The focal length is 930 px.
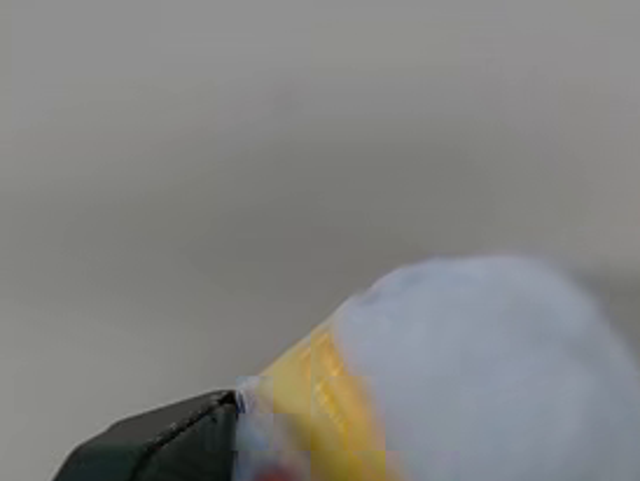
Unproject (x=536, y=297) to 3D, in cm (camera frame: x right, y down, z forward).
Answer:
(2.5, 0.7, 10.7)

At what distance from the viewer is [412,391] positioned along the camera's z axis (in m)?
0.099

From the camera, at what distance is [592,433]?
0.097 m

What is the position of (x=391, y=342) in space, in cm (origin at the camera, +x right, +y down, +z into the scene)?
(0.8, 1.1, 10.4)

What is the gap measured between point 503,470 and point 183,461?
0.034 metres

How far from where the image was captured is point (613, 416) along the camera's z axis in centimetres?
9.8

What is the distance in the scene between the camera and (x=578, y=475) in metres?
0.095

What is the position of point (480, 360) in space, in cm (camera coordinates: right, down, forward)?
(1.8, 1.3, 10.0)

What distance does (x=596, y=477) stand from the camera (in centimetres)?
9.6

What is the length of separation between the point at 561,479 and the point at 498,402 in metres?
0.011

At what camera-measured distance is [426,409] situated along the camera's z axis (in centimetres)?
9.8

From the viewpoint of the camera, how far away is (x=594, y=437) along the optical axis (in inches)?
3.82

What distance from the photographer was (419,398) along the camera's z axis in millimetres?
99

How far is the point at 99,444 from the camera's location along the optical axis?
8.2cm
